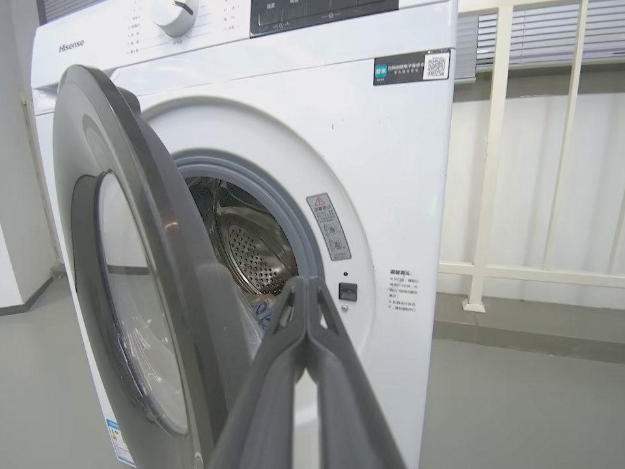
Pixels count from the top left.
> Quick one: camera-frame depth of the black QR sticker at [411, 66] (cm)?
29.9 centimeters
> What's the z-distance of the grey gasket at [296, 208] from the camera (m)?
0.371 meters
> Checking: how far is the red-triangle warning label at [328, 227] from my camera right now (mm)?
363 millimeters
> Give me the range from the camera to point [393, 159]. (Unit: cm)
31.6 centimeters
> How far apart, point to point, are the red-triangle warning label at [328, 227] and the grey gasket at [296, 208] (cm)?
4.3 centimeters
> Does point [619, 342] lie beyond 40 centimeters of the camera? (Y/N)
Y
